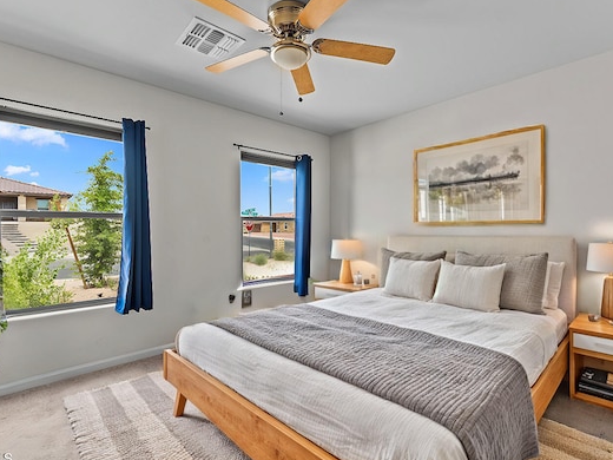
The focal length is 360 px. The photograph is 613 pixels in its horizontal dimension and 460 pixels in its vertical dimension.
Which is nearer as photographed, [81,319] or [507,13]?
[507,13]

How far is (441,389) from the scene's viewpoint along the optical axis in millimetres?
1401

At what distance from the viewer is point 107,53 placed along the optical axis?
2.71 m

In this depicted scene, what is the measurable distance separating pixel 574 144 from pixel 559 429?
6.98 ft

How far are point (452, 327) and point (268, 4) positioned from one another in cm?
229

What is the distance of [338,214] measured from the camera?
4.86 meters

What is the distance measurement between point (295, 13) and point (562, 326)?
2801 mm

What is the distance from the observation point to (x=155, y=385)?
274 cm

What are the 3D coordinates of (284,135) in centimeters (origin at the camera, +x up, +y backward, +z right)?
(117, -442, -27)

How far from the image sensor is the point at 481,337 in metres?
2.07

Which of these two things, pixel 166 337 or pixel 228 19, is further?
pixel 166 337

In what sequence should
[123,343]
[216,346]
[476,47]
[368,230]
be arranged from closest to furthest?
[216,346] < [476,47] < [123,343] < [368,230]

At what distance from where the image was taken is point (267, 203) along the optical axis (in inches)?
173

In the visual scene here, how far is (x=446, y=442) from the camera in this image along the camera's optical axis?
3.73 ft

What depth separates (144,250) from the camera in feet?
10.2

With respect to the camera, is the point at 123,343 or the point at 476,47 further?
the point at 123,343

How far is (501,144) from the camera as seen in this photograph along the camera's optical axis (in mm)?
3276

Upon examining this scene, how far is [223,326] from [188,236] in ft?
5.10

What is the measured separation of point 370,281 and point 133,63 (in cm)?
327

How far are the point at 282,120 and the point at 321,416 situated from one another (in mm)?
3593

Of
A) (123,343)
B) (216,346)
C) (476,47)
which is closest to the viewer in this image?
(216,346)

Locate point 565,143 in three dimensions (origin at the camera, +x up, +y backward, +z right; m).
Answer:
(0.71, -2.94, 2.12)

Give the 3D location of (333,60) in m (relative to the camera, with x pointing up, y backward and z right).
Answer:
(1.35, -2.85, 0.21)
